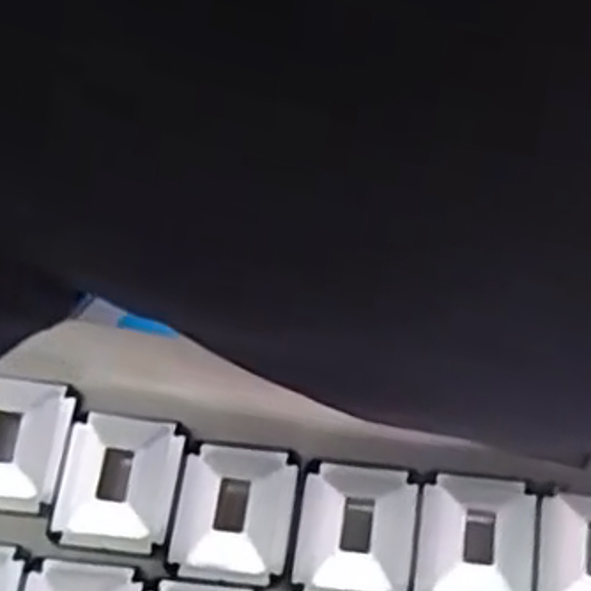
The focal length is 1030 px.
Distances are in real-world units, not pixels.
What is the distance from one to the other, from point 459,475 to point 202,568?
0.517ft

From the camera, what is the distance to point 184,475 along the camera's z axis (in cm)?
61.2

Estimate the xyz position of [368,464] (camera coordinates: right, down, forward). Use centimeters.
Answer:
(4.4, 10.0, 60.3)

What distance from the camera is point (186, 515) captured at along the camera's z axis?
602 mm

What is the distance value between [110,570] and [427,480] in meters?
0.189

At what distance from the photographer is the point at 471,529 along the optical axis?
0.569 metres

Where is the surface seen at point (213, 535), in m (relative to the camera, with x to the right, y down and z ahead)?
(-0.047, 0.139, 0.592)

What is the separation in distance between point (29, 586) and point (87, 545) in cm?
3.8

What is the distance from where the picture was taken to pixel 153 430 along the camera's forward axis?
2.042 ft

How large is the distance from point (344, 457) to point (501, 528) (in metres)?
0.102

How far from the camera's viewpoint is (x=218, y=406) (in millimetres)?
644

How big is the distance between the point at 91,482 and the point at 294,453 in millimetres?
121

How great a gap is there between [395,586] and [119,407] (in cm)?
20.2

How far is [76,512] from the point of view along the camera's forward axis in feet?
1.989

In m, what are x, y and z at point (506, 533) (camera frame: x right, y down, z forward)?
(0.120, 0.135, 0.568)

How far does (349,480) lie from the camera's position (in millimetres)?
594

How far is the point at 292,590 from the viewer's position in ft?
1.891

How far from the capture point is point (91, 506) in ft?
1.991
